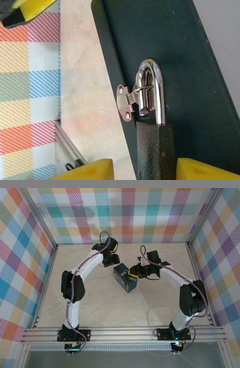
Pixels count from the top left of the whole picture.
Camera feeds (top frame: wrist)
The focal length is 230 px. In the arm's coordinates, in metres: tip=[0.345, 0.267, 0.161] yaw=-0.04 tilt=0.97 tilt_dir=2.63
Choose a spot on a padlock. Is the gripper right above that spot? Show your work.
Padlock: pixel (155, 153)
Going straight down, the gripper lands at: (153, 167)
Offset right in the picture ≈ 0.001 m
Offset up in the picture ≈ 0.006 m
Picture right, in the arm's axes = (cos(yaw), sin(yaw)) = (cos(-0.04), sin(-0.04)) = (0.999, -0.040)
Picture up, in the arm's axes = (-sin(yaw), cos(yaw)) = (0.040, 0.999)
Move = offset right × picture right + offset up × picture up = 0.001 × (0.999, -0.040) + 0.006 × (0.040, 0.999) = (0.001, 0.006) m
Goal = tip + move = (0.345, 0.267) + (0.001, 0.006) = (0.346, 0.273) m
Length of the move = √(0.001² + 0.006²) = 0.006 m
Lined up (within 0.02 m)? 0.006 < 0.02, so yes
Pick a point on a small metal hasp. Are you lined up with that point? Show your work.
Small metal hasp: pixel (128, 101)
Going straight down, the gripper lands at: (153, 167)
Offset right in the picture ≈ -0.037 m
Offset up in the picture ≈ 0.023 m
Picture right, in the arm's axes = (cos(yaw), sin(yaw)) = (cos(-0.04), sin(-0.04)) = (0.999, -0.040)
Picture up, in the arm's axes = (-sin(yaw), cos(yaw)) = (0.040, 0.999)
Move = offset right × picture right + offset up × picture up = -0.037 × (0.999, -0.040) + 0.023 × (0.040, 0.999) = (-0.036, 0.024) m
Goal = tip + move = (0.345, 0.267) + (-0.036, 0.024) = (0.309, 0.291) m
Length of the move = √((-0.036)² + 0.024²) = 0.043 m
Lined up (within 0.02 m)? 0.043 ≥ 0.02, so no
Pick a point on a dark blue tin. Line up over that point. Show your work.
Dark blue tin: pixel (190, 32)
Going straight down, the gripper lands at: (153, 167)
Offset right in the picture ≈ 0.006 m
Offset up in the picture ≈ 0.056 m
Picture right, in the arm's axes = (cos(yaw), sin(yaw)) = (cos(-0.04), sin(-0.04)) = (0.999, -0.040)
Picture up, in the arm's axes = (-sin(yaw), cos(yaw)) = (0.040, 0.999)
Move = offset right × picture right + offset up × picture up = 0.006 × (0.999, -0.040) + 0.056 × (0.040, 0.999) = (0.008, 0.056) m
Goal = tip + move = (0.345, 0.267) + (0.008, 0.056) = (0.353, 0.323) m
Length of the move = √(0.008² + 0.056²) = 0.057 m
Lined up before moving (within 0.02 m)? 0.057 ≥ 0.02, so no
